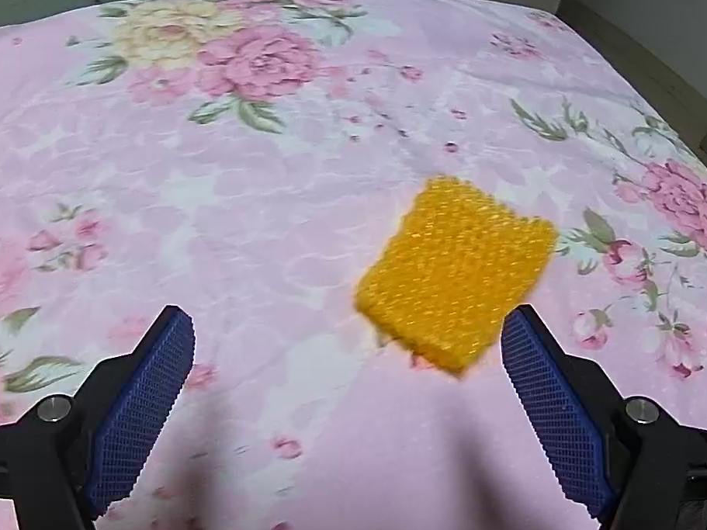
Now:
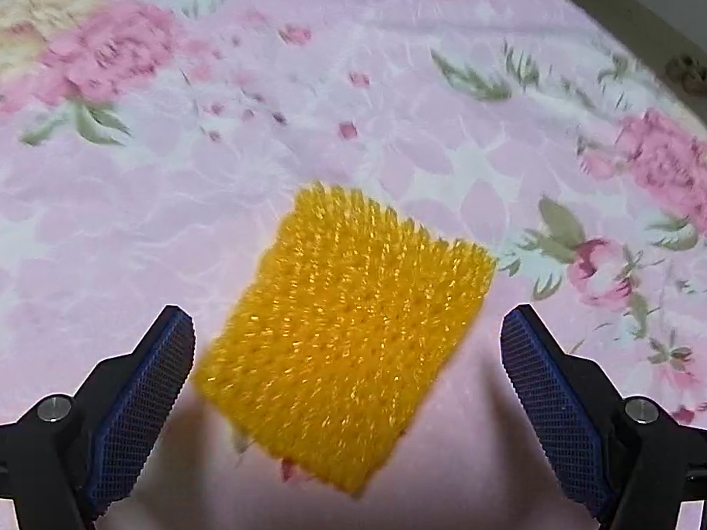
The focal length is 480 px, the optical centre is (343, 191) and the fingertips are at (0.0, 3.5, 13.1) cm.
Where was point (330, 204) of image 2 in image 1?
[451, 188]
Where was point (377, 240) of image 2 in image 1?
[482, 213]
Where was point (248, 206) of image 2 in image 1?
[387, 187]
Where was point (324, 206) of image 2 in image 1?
[447, 188]
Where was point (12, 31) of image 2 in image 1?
[165, 30]
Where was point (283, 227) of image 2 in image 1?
[418, 200]
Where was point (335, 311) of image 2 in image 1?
[453, 255]
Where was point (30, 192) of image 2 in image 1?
[203, 157]
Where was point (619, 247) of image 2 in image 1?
[639, 248]
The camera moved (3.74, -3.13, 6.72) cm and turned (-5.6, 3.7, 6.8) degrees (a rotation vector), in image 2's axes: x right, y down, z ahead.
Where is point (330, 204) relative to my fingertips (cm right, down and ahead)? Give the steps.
In image 1: (451, 188)
Lens distortion: small
Without the rotation = (451, 188) rotated by (5.6, -3.7, -6.8) degrees = (416, 130)
Disparity in x = 416 - 330 = 86 px
Pixels from centre = 416 - 343 = 73 px
Depth = (focal length * move right - pixels from centre * move ahead) / disparity = (480 * 3.74 - 73 * 6.72) / 86 = (1795.2 - 490.56) / 86 = 1304.64 / 86 = 15.2 cm
Right of the camera = (x - centre x) * depth / focal length = (330 - 343) * 15.2 / 480 = -0.4 cm
Down from the camera = (y - centre y) * depth / focal length = (204 - 191) * 15.2 / 480 = 0.4 cm
Offset = (right, down, depth) - fingertips = (-0.4, 0.4, 15.2) - (0.0, 3.5, 13.1) = (-0.4, -3.1, 2.1) cm
Would the fingertips close on that exact spot? no
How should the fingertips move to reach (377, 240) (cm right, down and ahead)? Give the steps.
In image 1: (482, 213)
Lens distortion: small
Without the rotation = (482, 213) rotated by (5.6, -3.7, -6.8) degrees = (448, 152)
Disparity in y = 152 - 240 = -88 px
Pixels from centre = 152 - 191 = -39 px
Depth = (focal length * move down - pixels from centre * move ahead) / disparity = (480 * (-3.13) - (-39) * 6.72) / (-88) = (-1502.4 - (-262.08)) / (-88) = -1240.32 / (-88) = 14.1 cm
Right of the camera = (x - centre x) * depth / focal length = (377 - 343) * 14.1 / 480 = 1.0 cm
Down from the camera = (y - centre y) * depth / focal length = (240 - 191) * 14.1 / 480 = 1.4 cm
Offset = (right, down, depth) - fingertips = (1.0, 1.4, 14.1) - (0.0, 3.5, 13.1) = (1.0, -2.1, 1.0) cm
Would the fingertips close on that exact spot? no
